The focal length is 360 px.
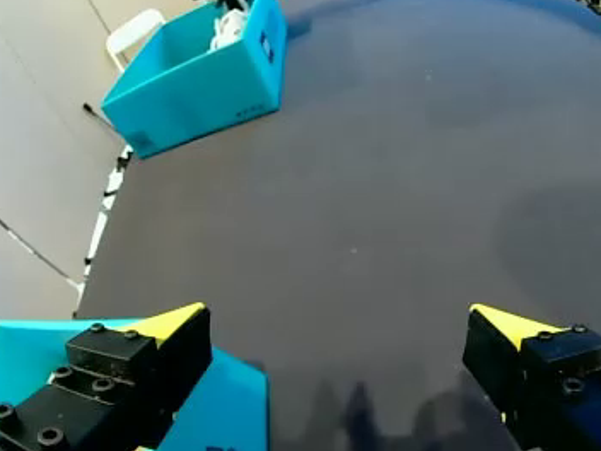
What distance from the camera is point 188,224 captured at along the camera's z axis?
487 millimetres

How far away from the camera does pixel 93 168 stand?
192.2 cm

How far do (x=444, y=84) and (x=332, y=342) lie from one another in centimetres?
38.4

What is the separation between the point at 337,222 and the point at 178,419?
26.5 cm

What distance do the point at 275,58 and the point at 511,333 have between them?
24.99 inches

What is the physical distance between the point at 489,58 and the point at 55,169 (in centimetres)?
198.7

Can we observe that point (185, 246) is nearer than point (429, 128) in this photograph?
No

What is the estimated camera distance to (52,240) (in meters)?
1.486

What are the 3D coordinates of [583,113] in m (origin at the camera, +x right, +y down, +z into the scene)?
(0.355, -0.130, 0.337)

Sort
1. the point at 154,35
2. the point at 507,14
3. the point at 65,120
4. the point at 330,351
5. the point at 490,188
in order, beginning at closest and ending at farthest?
1. the point at 330,351
2. the point at 490,188
3. the point at 507,14
4. the point at 154,35
5. the point at 65,120

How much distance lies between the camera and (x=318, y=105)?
539 mm

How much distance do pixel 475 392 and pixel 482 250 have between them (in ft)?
0.441

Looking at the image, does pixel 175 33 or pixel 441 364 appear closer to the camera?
pixel 441 364

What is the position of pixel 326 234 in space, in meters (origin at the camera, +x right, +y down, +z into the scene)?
(0.028, 0.010, 0.392)

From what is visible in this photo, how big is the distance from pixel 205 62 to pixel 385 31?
357 mm

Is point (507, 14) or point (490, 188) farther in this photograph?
point (507, 14)

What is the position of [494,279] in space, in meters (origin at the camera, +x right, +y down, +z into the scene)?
(0.172, 0.053, 0.290)

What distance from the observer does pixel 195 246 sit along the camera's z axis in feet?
1.504

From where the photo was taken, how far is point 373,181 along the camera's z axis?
40.9cm

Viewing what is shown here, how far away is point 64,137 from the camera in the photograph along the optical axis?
170.1 centimetres

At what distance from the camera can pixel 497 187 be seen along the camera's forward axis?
339mm

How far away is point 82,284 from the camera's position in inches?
64.08

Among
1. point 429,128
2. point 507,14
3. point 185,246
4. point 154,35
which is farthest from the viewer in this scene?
point 154,35
